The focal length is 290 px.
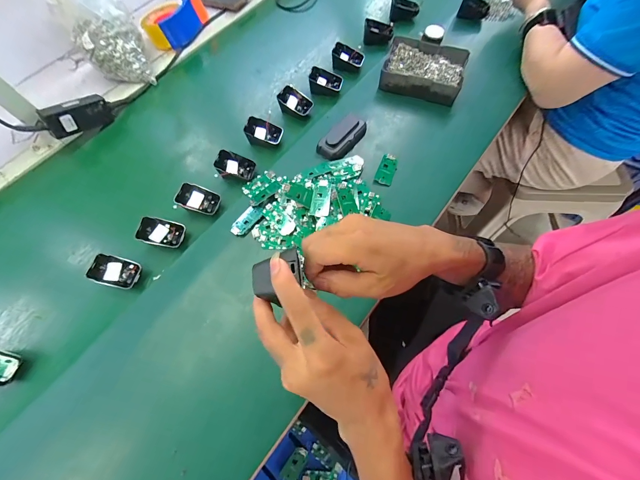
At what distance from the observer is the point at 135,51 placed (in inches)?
25.41

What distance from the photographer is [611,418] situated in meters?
0.180

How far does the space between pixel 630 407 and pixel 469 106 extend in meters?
0.562

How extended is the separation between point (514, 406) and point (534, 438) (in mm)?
38

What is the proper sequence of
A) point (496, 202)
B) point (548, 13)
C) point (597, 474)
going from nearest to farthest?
point (597, 474) → point (548, 13) → point (496, 202)

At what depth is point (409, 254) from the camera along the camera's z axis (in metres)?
0.241

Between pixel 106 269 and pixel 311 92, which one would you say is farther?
pixel 311 92

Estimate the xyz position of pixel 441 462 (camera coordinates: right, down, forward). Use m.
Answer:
(0.107, 0.195, 0.254)

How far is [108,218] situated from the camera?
669 mm

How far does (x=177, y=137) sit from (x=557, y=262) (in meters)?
0.778

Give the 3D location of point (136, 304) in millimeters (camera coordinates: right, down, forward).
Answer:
(-294, 103, 463)

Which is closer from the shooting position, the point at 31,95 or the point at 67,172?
the point at 67,172

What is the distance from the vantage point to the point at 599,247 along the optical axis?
11.48 inches

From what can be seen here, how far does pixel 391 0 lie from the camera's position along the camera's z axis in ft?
2.438

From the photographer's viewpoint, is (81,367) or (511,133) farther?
(511,133)

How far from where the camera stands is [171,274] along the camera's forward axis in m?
0.485

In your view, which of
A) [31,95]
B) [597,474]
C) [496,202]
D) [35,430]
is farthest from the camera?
[496,202]

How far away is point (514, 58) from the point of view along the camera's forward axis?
62.2 cm

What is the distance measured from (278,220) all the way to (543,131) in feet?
2.291

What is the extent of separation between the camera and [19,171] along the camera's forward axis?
0.585 meters

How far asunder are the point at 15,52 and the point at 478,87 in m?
1.535

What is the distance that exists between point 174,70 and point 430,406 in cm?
89.3

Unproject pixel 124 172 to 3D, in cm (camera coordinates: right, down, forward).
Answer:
(-45.6, -15.8, 67.7)
